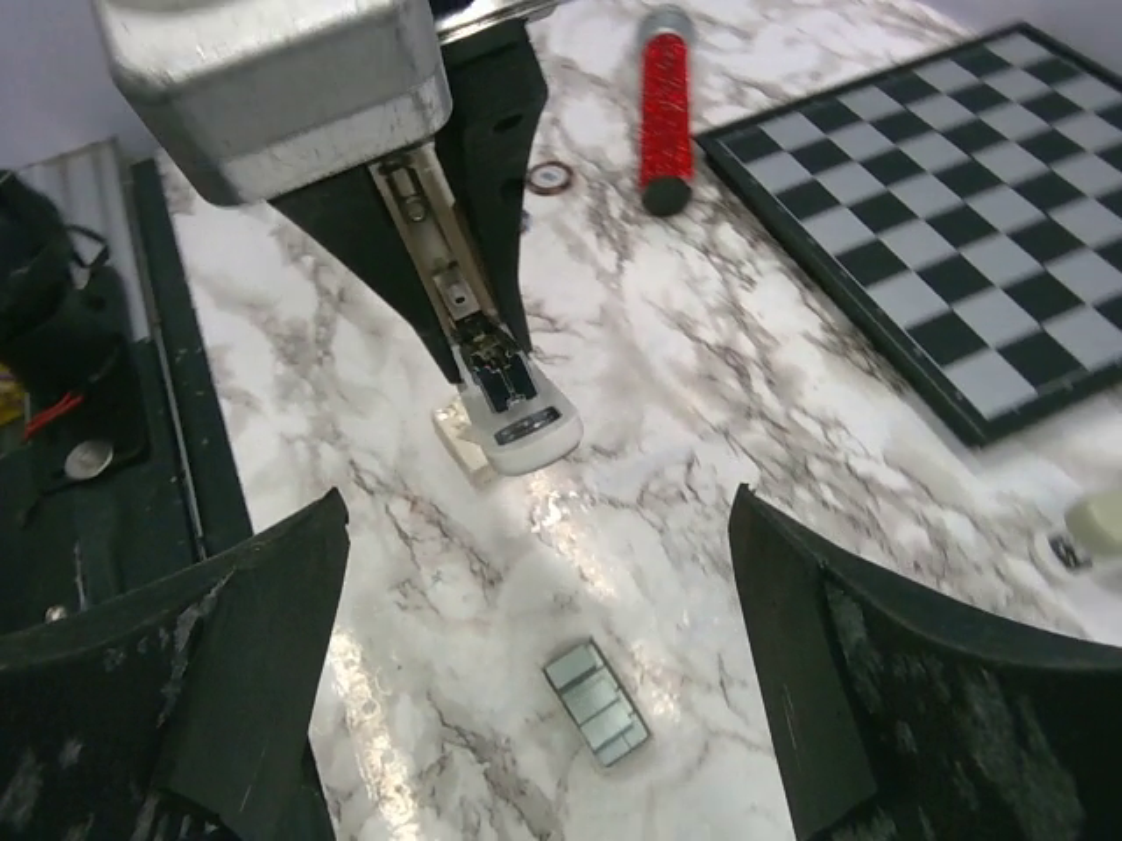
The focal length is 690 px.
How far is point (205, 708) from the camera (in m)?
0.09
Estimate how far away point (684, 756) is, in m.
0.31
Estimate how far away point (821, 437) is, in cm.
39.9
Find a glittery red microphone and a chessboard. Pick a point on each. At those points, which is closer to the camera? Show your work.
Glittery red microphone: pixel (668, 27), depth ≈ 57.8 cm
Chessboard: pixel (944, 188), depth ≈ 47.3 cm
Depths: 47.3 < 57.8
Answer: chessboard
